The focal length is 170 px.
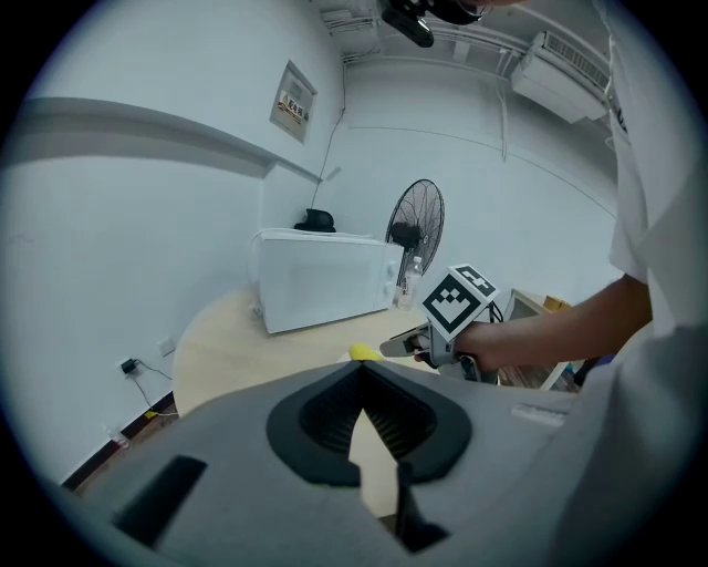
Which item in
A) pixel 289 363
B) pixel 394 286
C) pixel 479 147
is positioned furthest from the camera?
pixel 479 147

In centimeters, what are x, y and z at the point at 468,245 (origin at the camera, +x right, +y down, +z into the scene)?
(108.9, -35.1, 143.5)

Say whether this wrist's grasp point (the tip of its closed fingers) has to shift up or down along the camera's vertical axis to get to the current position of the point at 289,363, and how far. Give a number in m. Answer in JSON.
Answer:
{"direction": "down", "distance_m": 0.134}

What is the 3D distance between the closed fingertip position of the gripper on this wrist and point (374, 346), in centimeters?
36.0

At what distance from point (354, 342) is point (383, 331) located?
0.11m

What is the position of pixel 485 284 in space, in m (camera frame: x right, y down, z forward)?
(0.165, 0.004, 0.184)

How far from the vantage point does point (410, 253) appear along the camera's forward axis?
47.63 inches

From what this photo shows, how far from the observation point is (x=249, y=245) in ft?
3.61

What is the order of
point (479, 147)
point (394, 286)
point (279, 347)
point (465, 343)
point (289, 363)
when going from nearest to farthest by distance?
1. point (465, 343)
2. point (289, 363)
3. point (279, 347)
4. point (394, 286)
5. point (479, 147)

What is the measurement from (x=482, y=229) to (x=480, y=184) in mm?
442

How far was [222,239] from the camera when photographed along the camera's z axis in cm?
87.7

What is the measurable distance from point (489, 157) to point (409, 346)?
6.553ft

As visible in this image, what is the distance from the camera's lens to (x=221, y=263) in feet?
2.96

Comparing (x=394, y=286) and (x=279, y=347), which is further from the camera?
(x=394, y=286)

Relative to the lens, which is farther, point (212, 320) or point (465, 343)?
point (212, 320)

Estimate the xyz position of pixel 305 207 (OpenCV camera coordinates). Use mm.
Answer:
(-485, -703, 1482)

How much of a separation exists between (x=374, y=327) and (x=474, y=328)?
37.3 cm

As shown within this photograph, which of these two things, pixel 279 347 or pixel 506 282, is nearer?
pixel 279 347

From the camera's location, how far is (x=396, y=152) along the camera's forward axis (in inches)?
53.95

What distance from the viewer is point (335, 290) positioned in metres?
0.47

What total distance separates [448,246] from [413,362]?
1.44m

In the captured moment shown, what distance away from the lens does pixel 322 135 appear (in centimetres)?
129.1

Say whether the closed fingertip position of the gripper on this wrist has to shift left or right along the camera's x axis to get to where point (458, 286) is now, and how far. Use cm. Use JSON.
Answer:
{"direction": "right", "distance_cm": 10.9}

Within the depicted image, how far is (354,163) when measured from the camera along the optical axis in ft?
4.89

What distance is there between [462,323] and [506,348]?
0.262 ft

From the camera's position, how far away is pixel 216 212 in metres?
0.78

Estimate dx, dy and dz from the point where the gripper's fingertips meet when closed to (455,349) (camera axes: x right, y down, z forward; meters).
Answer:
(0.115, 0.032, 0.072)
